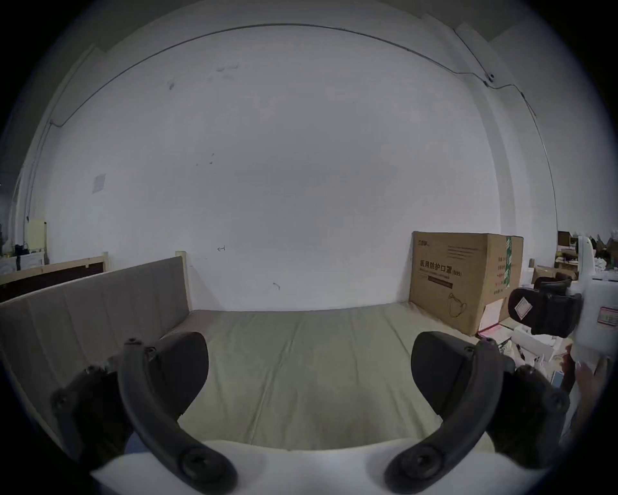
If I'm looking through this camera, how far away is point [312, 223], in meters? Answer in JSON. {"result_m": 1.078}
hey which is further back, point [455, 310] or point [264, 141]
Answer in JSON. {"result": "point [264, 141]"}
Estimate how far from the lens point [306, 356] is. [meters] Answer in JSON. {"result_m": 0.634}
For this photo, is point [347, 397] or point [310, 158] closer to the camera? Answer in JSON. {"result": "point [347, 397]"}
What's the range from the camera to point [308, 300], in meters? Answer in JSON. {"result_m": 1.109}
How far is point [347, 397] from point [308, 300], in meters? Answer in JSON. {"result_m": 0.716}
